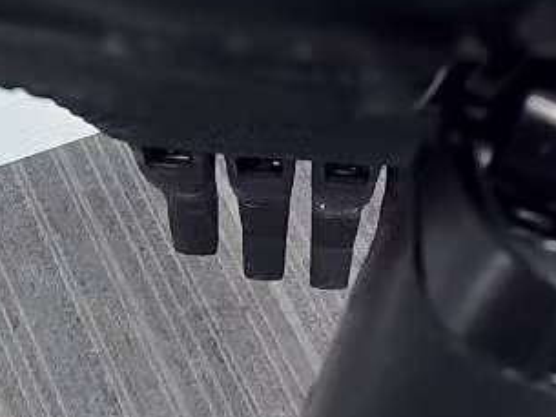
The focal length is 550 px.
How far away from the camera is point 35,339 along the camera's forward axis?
0.64m

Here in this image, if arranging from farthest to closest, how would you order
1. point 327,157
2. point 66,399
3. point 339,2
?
1. point 66,399
2. point 327,157
3. point 339,2

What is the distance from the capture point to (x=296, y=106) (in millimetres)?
64

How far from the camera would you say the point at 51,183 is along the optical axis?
2.352 feet

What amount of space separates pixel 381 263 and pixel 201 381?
1.983ft

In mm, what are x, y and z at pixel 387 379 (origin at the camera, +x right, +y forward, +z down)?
(12, 57, 19)

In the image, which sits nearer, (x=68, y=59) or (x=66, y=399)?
(x=68, y=59)

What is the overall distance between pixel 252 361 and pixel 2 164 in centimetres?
38.8

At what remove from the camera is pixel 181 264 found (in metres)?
0.68

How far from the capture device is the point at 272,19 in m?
0.05

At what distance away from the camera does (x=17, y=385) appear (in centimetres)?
61.8

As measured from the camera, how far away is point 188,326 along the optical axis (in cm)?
64.9

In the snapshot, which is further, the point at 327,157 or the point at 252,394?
the point at 252,394

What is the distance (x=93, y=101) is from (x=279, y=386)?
1.956 feet

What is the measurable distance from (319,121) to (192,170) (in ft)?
0.19

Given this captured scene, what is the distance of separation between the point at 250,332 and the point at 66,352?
8.10 inches

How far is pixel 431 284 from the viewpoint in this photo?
0.05 m

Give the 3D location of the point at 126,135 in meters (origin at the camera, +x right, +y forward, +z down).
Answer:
(-0.022, 0.085, -0.010)

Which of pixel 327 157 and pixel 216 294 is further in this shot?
pixel 216 294

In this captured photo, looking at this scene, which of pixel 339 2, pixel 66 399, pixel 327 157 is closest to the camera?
pixel 339 2

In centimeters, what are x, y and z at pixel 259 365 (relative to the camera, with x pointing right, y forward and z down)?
(-2.2, 63.3, 18.4)

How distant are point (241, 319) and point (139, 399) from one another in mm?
144

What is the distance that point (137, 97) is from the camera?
0.220 feet
